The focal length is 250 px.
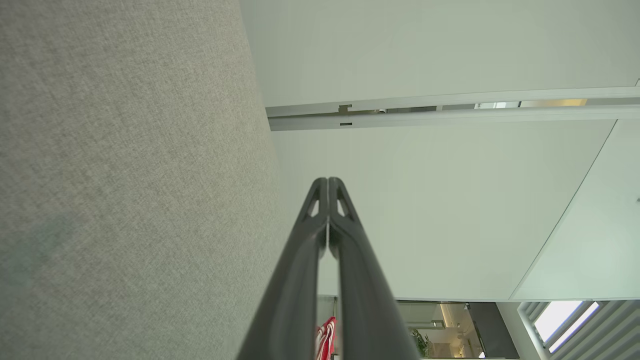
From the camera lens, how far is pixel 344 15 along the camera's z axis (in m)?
0.554

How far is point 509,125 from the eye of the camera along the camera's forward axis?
26.40 inches

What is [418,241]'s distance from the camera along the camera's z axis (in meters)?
0.974

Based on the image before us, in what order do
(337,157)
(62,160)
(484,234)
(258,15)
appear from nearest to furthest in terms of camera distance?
(62,160)
(258,15)
(337,157)
(484,234)

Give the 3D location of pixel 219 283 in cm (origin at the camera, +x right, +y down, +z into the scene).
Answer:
(-10.3, 11.3, 23.9)

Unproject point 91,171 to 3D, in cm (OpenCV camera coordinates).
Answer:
(-12.7, 0.0, 12.8)

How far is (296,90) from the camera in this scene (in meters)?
0.666

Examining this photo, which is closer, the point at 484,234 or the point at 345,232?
the point at 345,232

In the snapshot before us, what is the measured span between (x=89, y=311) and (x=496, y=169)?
92.8 centimetres

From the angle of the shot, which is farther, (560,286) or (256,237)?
(560,286)

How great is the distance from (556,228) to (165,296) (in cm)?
122.2

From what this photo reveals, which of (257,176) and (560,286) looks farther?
(560,286)

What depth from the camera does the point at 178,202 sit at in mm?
190

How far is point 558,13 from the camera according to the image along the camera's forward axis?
1.685 ft

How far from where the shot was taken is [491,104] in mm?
654

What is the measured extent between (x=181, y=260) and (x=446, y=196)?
83.8 cm

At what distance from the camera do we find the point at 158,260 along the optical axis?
16.9 cm

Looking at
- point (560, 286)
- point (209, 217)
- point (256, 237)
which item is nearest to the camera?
point (209, 217)

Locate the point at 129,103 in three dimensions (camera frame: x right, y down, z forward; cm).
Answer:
(-12.4, -4.3, 15.1)

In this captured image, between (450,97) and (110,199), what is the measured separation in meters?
0.720

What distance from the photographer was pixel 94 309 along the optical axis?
0.127 metres

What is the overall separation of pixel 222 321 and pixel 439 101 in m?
0.679

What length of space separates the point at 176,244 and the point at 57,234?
0.267ft
